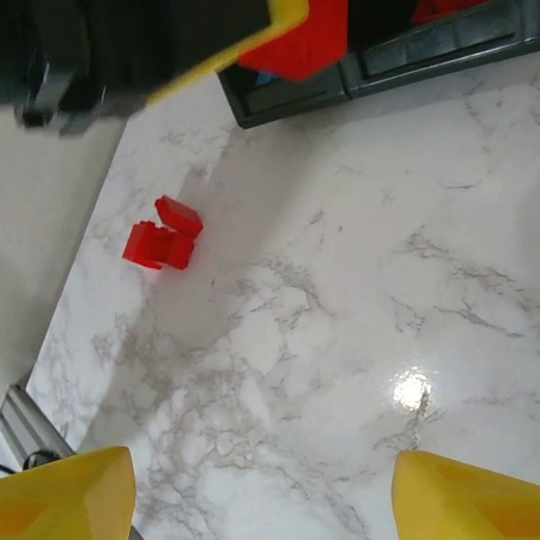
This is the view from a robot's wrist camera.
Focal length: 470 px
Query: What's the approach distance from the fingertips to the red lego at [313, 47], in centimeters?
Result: Approx. 16.2 cm.
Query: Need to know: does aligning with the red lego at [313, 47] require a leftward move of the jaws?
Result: No.
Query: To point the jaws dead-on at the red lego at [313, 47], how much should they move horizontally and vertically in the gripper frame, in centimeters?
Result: Right by 2.1 cm, up by 8.3 cm.
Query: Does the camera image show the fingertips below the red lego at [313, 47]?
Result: Yes.
